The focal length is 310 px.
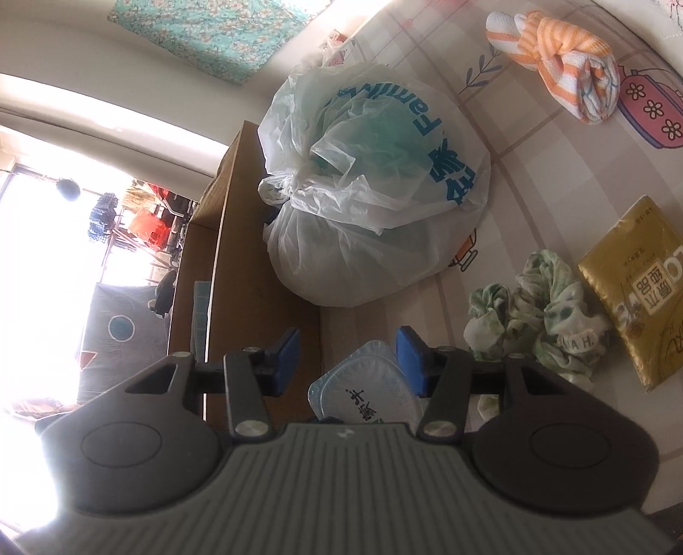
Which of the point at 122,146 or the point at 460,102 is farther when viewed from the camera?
the point at 122,146

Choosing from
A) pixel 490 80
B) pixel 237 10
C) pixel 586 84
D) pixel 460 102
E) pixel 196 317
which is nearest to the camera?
pixel 586 84

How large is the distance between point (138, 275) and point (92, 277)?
44.2cm

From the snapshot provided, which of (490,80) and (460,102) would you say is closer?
(490,80)

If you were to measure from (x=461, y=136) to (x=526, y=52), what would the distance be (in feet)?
0.28

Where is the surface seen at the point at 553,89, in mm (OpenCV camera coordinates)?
(129, -106, 147)

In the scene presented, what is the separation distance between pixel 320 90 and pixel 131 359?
2486mm

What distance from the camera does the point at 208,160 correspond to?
163.6 centimetres

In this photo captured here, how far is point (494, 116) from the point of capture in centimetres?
21.4

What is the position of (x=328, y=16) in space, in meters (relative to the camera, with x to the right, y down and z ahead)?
(-0.100, -1.401, 1.454)

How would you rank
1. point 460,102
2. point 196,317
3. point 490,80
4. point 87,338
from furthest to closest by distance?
point 87,338
point 196,317
point 460,102
point 490,80

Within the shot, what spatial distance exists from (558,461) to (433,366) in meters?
0.05

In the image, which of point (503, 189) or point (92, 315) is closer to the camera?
point (503, 189)

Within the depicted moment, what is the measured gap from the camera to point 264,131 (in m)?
0.27

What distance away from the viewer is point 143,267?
2.34 metres

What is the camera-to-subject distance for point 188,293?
52.3 centimetres

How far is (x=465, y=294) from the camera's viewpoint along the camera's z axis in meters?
0.20

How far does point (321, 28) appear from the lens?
4.982 feet

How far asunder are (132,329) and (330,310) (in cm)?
241.2

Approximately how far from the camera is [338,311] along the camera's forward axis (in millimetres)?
313

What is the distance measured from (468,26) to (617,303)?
30.8 centimetres

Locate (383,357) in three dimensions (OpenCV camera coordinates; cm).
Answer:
(1.7, 4.5, 14.2)

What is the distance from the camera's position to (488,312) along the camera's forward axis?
0.483ft
